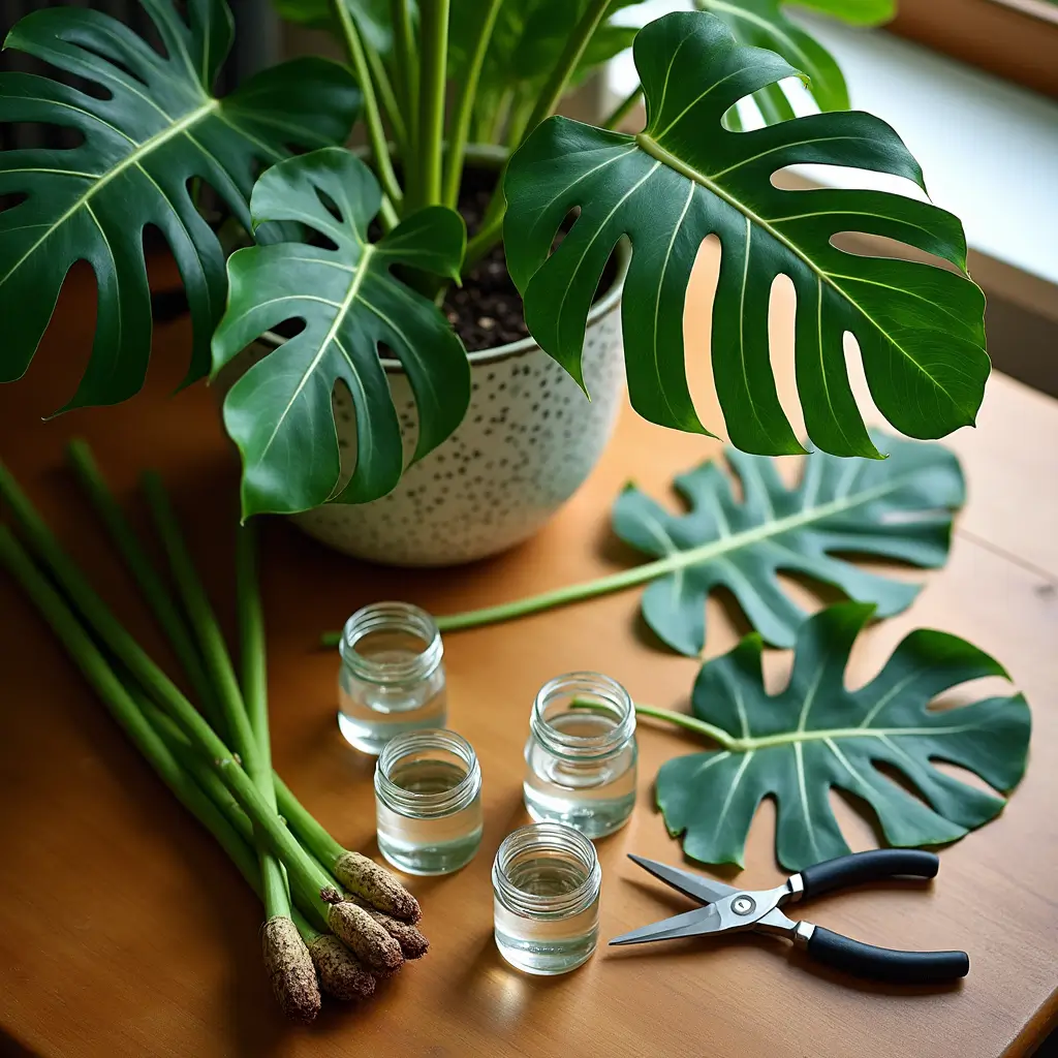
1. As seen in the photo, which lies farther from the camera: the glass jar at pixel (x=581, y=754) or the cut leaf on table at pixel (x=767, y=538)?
The cut leaf on table
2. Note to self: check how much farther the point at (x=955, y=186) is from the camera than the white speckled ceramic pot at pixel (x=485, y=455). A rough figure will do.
39 cm
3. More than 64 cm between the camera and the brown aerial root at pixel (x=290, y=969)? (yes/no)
Yes
